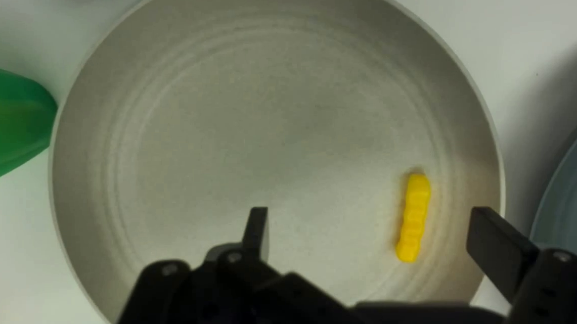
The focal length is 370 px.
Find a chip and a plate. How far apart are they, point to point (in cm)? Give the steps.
Chip: at (413, 218), depth ≈ 21.8 cm
Plate: at (283, 115), depth ≈ 22.1 cm
Offset in the image plane ≈ 9.8 cm
Depth offset = 22.1 - 21.8 = 0.3 cm
Total distance = √(offset in the image plane² + depth offset²) = √(9.8² + 0.3²) = 9.8 cm
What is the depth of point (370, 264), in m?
0.237
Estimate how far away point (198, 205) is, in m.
0.240
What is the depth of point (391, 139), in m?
0.218
